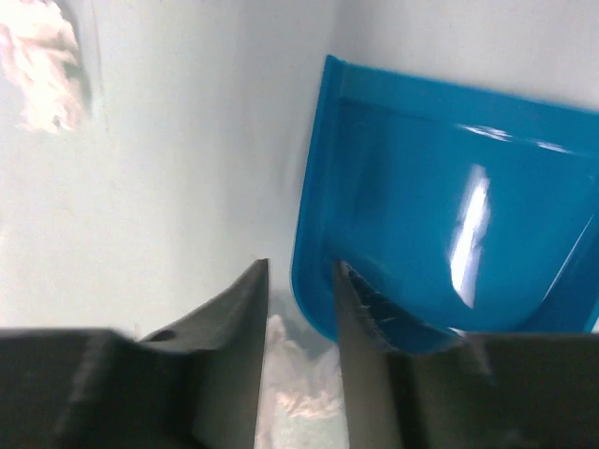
Comparing how far the scrap at column 299, row 398 and the surface at column 216, row 378 are from the camera, the farther is the scrap at column 299, row 398.
The depth of the surface at column 564, row 306 is 14.5 cm.
The distance between the lens and the surface at column 65, row 300 is 22.0 cm.
The surface at column 318, row 157 lies at roughly 15.6 cm from the camera.
